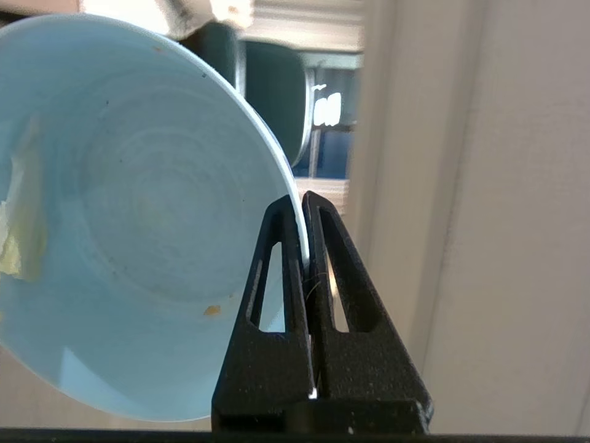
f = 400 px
What's the camera's distance to point x=494, y=223? A rough figure will do.
Estimated at 0.34 m.
Which has the lower depth value, point x=452, y=176 or point x=540, y=170?
Point x=540, y=170.
Can you tell me whether point x=394, y=120 or point x=521, y=322 is closer to the camera?
Point x=521, y=322 is the nearer one.
Which is farther from the spot the photo was taken from, point x=453, y=305 or point x=541, y=365?
Point x=453, y=305 is further.
